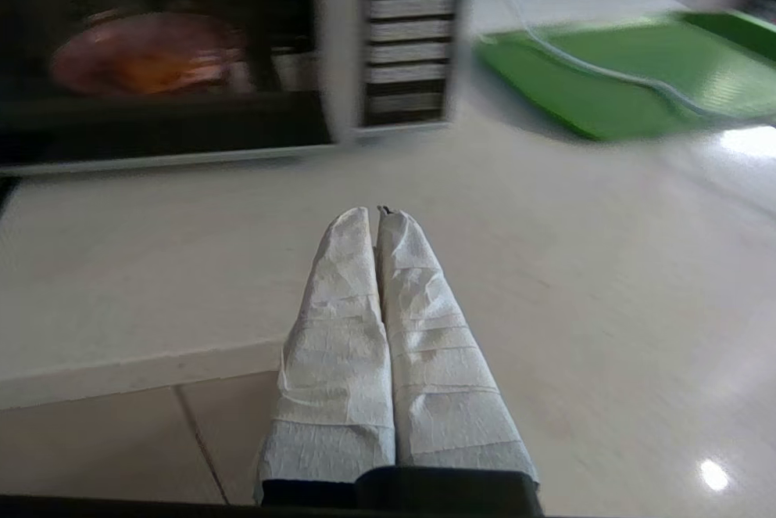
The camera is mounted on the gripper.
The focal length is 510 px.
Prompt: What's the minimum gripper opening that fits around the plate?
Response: 0.067 m

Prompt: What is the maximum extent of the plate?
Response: 0.159 m

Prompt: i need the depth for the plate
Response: 0.422 m

